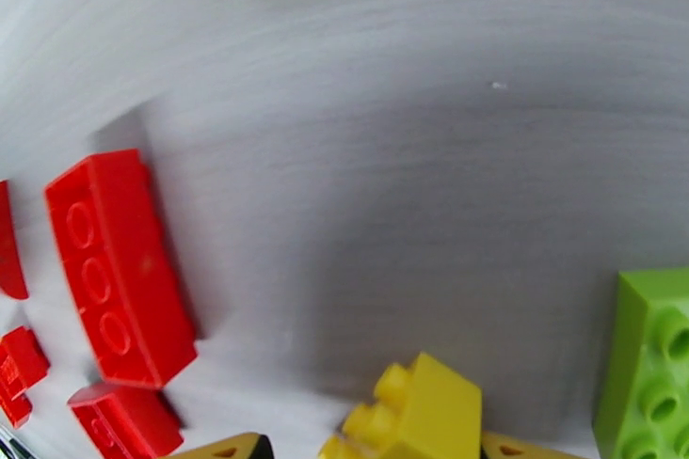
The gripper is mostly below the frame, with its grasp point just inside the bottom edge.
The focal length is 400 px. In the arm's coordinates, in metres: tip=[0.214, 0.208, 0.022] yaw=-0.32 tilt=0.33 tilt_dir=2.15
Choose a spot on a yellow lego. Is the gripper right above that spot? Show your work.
Yellow lego: at (406, 451)
Where the gripper would land: (383, 453)
Offset right in the picture ≈ 0.010 m
Offset up in the picture ≈ 0.022 m
Picture right, in the arm's axes = (cos(yaw), sin(yaw)) = (cos(-0.32), sin(-0.32)) = (0.949, -0.315)
Picture up, in the arm's axes = (-sin(yaw), cos(yaw)) = (0.315, 0.949)
Move = offset right × picture right + offset up × picture up = 0.010 × (0.949, -0.315) + 0.022 × (0.315, 0.949) = (0.016, 0.018) m
New position = tip + move = (0.214, 0.208) + (0.016, 0.018) = (0.230, 0.226) m
Length of the move = √(0.016² + 0.018²) = 0.024 m
Lined up (within 0.02 m)? 0.024 ≥ 0.02, so no
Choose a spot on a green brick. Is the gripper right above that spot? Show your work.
Green brick: at (680, 327)
Where the gripper would land: (383, 453)
Offset right in the picture ≈ 0.061 m
Offset up in the picture ≈ 0.042 m
Picture right, in the arm's axes = (cos(yaw), sin(yaw)) = (cos(-0.32), sin(-0.32)) = (0.949, -0.315)
Picture up, in the arm's axes = (-sin(yaw), cos(yaw)) = (0.315, 0.949)
Move = offset right × picture right + offset up × picture up = 0.061 × (0.949, -0.315) + 0.042 × (0.315, 0.949) = (0.071, 0.021) m
New position = tip + move = (0.214, 0.208) + (0.071, 0.021) = (0.285, 0.229) m
Length of the move = √(0.071² + 0.021²) = 0.074 m
Lined up (within 0.02 m)? 0.074 ≥ 0.02, so no
